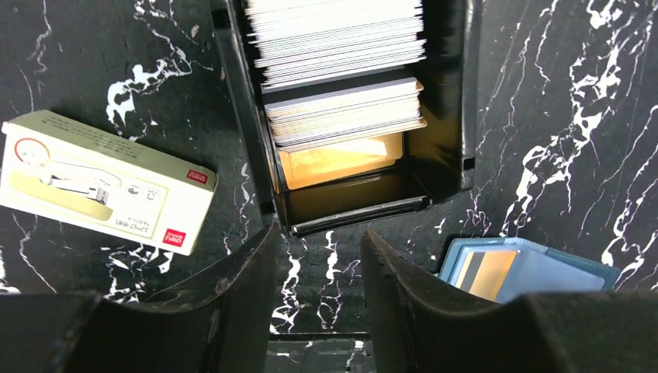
The z-distance from the camera to the point at (614, 192) is 12.6 in.
The camera's distance to the point at (460, 164) comes out to 7.2 in.
The point at (270, 337) and the point at (336, 59) are 10.6 in apart.
Measured from the camera, the point at (226, 203) is 10.0 in away.
